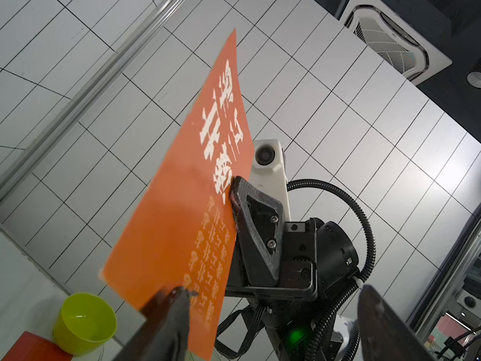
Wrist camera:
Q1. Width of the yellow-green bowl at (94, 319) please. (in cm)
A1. About 10.8 cm across.

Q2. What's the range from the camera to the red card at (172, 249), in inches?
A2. It's about 3.9 in away.

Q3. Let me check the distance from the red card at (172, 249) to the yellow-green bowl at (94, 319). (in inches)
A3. The distance is about 25.0 in.

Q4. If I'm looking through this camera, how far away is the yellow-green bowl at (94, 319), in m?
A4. Looks like 0.550 m.

